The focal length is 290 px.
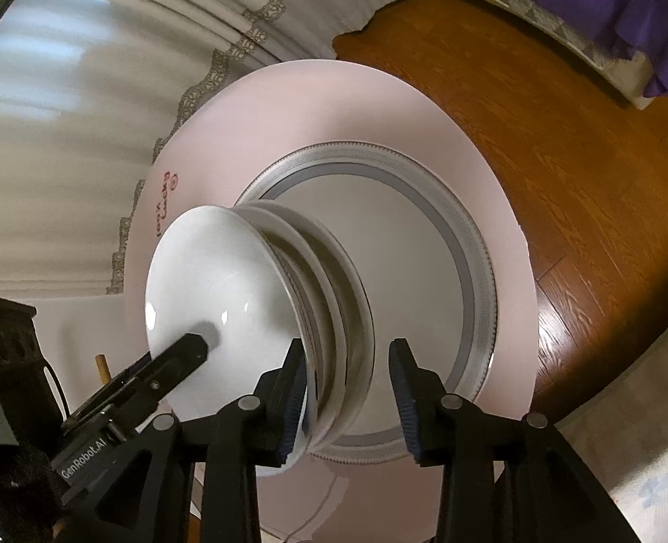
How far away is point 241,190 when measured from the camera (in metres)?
0.24

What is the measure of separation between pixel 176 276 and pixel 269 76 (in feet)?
0.69

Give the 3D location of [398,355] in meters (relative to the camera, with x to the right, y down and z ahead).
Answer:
(0.023, 0.030, 0.101)

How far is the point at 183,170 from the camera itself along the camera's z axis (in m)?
0.30

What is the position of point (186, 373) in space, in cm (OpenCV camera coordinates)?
(-8.0, 5.4, 13.6)

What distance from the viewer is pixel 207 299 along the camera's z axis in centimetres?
15.0

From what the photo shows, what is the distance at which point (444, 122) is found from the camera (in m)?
0.15

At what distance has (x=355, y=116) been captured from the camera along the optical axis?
0.590ft

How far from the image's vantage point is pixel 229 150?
25.4 cm

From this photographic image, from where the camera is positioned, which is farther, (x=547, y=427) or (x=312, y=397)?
(x=312, y=397)

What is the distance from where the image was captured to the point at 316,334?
10.0 cm

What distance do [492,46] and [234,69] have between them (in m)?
0.85

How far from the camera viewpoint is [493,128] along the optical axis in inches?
26.31

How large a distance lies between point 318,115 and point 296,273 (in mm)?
152

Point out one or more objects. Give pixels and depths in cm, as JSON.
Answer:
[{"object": "big plate", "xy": [426, 263], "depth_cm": 14.4}, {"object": "top bowl", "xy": [214, 292], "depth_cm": 15.0}]

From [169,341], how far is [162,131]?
38.32 inches

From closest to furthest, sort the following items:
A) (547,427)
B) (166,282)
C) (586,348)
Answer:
(547,427), (166,282), (586,348)

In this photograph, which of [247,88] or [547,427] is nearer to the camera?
[547,427]
